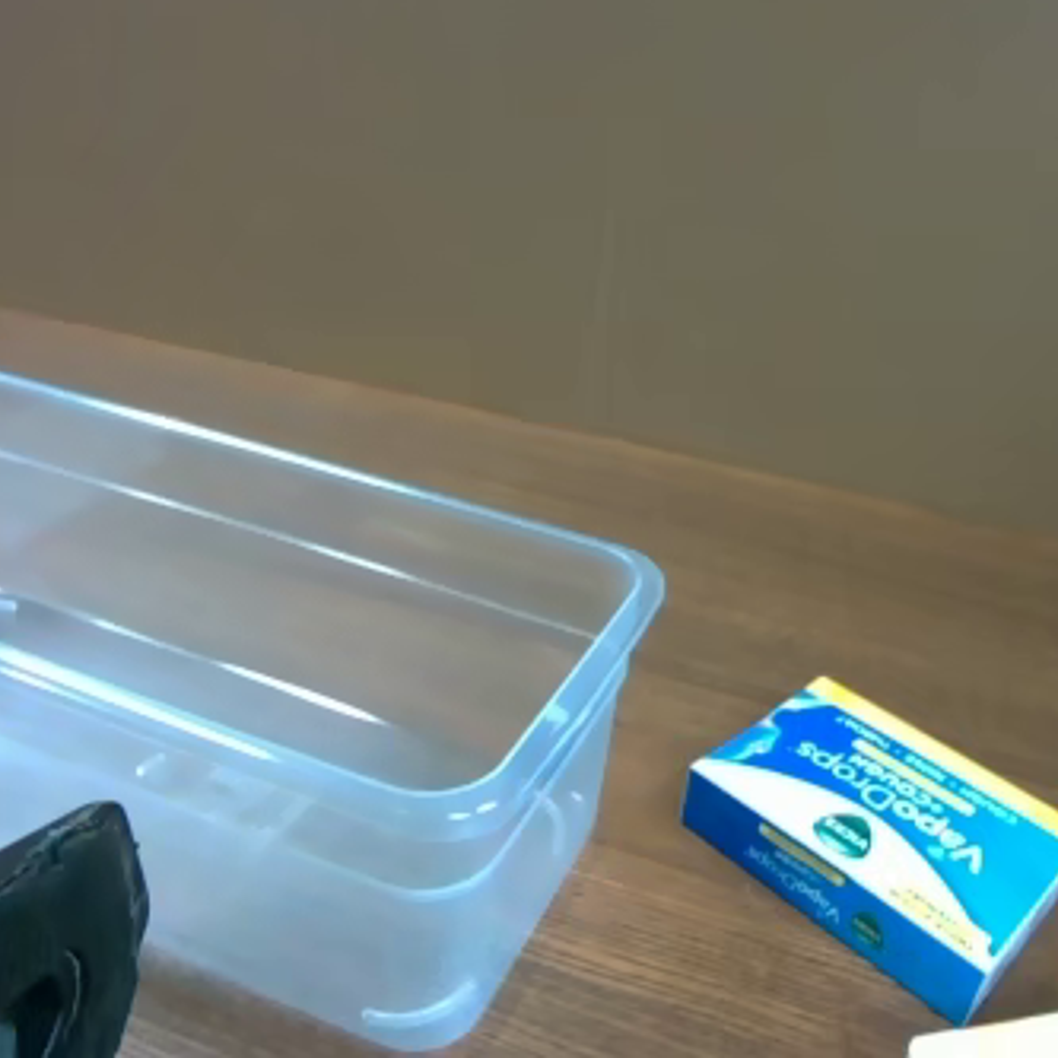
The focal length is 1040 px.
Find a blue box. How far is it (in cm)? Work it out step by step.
Location: (897, 840)
Edge pixels: (748, 727), (1030, 933)
Span in the image = √((1030 − 748)² + (933 − 727)²) = 349 px
Real span ≈ 11.2 cm
Distance = focal length × real span ÷ span in the image = 1040 × 11.2 ÷ 349 = 33.4 cm
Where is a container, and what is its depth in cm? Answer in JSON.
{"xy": [42, 602], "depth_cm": 42.7}
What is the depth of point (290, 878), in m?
0.250
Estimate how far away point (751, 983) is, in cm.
30.6
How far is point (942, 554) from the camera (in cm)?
57.0
